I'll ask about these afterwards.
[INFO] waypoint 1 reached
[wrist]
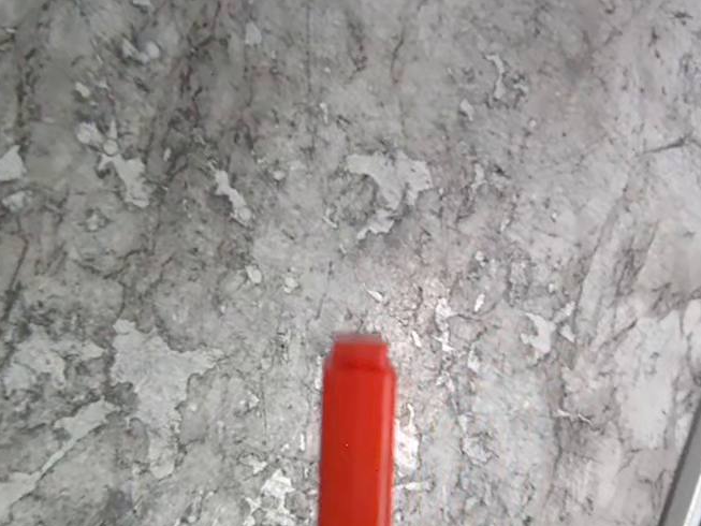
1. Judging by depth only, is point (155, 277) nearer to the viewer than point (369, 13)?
yes
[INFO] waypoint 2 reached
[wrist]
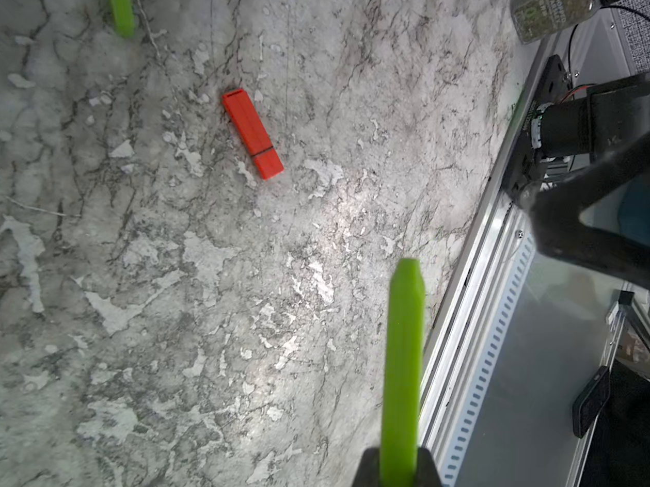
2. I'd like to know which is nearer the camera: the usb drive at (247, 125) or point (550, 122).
the usb drive at (247, 125)
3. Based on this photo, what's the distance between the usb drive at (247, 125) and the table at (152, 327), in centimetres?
13.7 cm
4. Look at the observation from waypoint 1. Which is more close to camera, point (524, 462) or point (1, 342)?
point (1, 342)
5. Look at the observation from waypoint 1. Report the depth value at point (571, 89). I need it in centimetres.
31.1 cm
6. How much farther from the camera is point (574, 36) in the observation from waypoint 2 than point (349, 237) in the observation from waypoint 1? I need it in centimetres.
20.0 cm
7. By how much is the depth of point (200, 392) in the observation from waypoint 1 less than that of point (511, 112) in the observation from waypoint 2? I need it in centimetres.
17.4 cm
